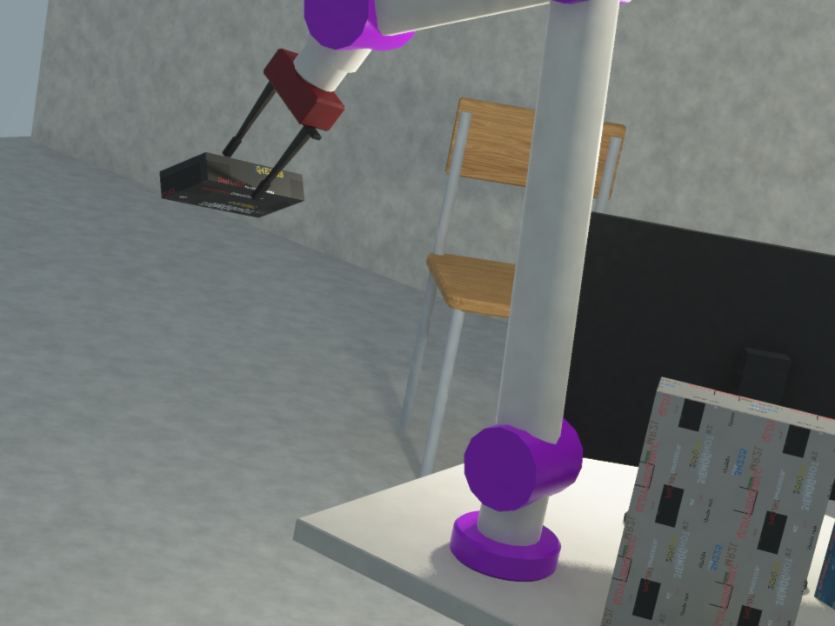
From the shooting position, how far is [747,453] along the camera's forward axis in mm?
1785

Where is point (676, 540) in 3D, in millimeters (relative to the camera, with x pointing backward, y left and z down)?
(-1825, -282, 247)

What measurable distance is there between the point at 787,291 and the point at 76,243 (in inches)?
143.23

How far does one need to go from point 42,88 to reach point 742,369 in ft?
16.44

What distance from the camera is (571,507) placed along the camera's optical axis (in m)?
2.23

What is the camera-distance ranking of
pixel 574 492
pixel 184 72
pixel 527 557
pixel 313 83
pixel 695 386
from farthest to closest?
pixel 184 72, pixel 574 492, pixel 313 83, pixel 527 557, pixel 695 386

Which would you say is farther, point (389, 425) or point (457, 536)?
point (389, 425)

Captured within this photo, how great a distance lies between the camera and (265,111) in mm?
5931

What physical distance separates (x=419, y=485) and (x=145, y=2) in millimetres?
4374

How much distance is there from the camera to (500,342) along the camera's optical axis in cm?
517.3

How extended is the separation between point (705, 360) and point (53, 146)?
4919mm

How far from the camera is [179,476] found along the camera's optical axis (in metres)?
3.68

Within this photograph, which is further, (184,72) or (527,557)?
(184,72)

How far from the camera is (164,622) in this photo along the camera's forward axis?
3.02m

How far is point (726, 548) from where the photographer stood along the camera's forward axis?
181.4 cm

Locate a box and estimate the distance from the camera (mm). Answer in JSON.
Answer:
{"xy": [229, 185], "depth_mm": 2136}

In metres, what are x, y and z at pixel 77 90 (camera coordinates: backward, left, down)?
(-6.500, 1.316, -0.861)

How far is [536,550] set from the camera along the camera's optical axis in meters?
1.98
